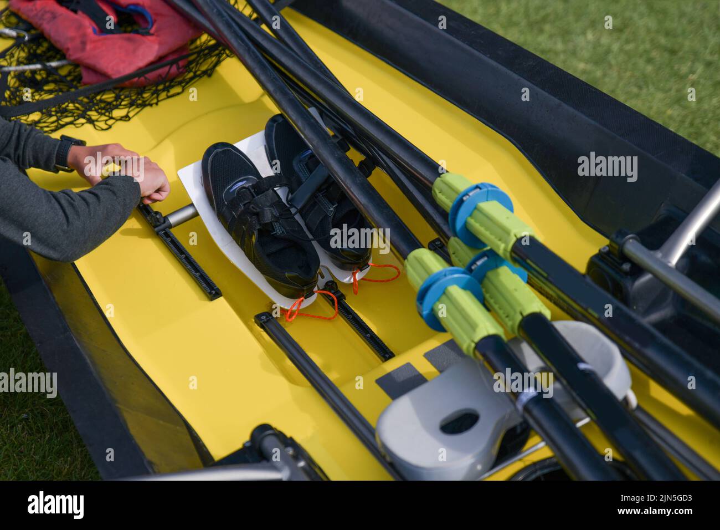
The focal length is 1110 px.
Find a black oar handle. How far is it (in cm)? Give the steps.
Pixel: (547, 417)
Edges: (482, 339), (600, 479)
Size in the image = √((600 - 482)² + (479 - 339)²) = 183 px
Real size ≈ 31.5 cm
Distance = focal length · real size / size in the image = 1110 · 31.5 / 183 = 191.1 cm
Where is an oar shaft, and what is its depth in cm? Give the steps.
Pixel: (598, 401)
Edges: (525, 317), (667, 479)
Size in the image = √((667 - 525)² + (479 - 317)²) = 215 px
Real size ≈ 37.3 cm
Distance = focal length · real size / size in the image = 1110 · 37.3 / 215 = 192.6 cm
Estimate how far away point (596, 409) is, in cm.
191.1
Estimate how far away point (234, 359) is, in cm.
236.8
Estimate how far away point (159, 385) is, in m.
2.344
